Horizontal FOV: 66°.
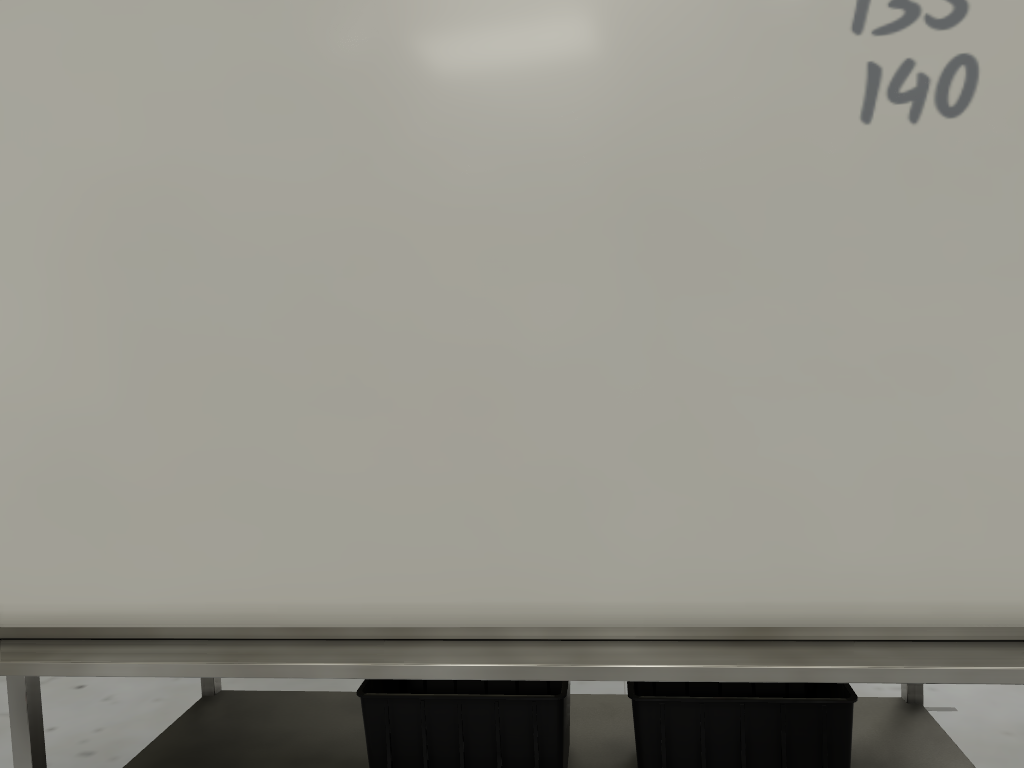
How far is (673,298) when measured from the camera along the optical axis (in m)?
0.696

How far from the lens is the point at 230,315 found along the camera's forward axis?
2.451 feet

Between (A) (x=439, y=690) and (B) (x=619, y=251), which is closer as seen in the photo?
(B) (x=619, y=251)

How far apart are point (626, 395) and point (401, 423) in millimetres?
210

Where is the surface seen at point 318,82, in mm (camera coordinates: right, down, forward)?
(-179, -278, 723)

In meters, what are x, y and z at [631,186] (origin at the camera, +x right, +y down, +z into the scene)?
(0.106, -0.175, 0.695)

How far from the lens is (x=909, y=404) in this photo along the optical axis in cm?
67.7

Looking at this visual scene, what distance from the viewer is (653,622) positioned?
28.18 inches

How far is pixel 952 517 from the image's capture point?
2.227ft

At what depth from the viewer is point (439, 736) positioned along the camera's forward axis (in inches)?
56.48

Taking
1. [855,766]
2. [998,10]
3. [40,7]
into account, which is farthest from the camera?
[855,766]

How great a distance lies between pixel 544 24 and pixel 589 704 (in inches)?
63.47

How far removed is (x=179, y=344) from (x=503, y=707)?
0.956 m

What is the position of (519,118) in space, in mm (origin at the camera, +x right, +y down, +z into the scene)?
(7, -238, 703)

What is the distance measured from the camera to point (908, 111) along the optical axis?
0.663 m

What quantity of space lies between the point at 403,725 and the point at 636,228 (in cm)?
111.3

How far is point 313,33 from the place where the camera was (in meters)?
0.721

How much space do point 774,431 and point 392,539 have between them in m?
0.364

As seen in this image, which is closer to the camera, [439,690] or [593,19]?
[593,19]

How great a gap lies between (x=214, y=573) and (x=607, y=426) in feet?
1.340

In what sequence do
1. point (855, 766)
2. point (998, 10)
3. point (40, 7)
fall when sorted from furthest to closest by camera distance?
point (855, 766) → point (40, 7) → point (998, 10)

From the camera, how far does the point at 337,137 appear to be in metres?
0.724

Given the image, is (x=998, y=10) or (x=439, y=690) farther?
(x=439, y=690)
